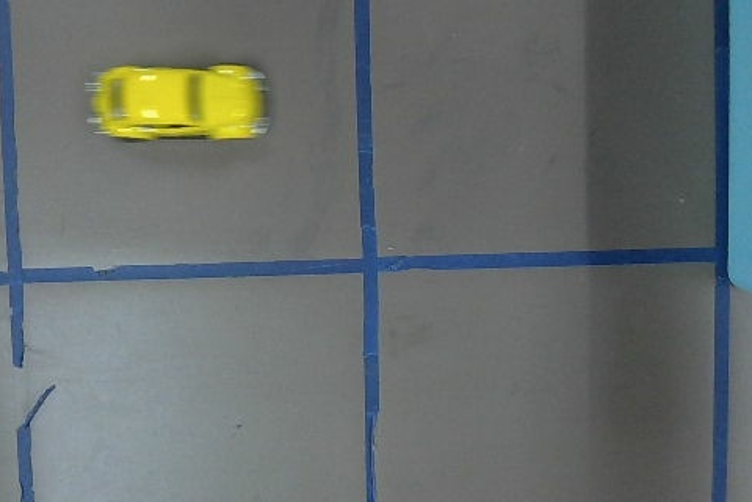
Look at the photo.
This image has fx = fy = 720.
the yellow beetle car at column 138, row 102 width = 1.7 inches
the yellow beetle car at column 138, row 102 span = 4.7 inches
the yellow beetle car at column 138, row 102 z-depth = 18.6 inches
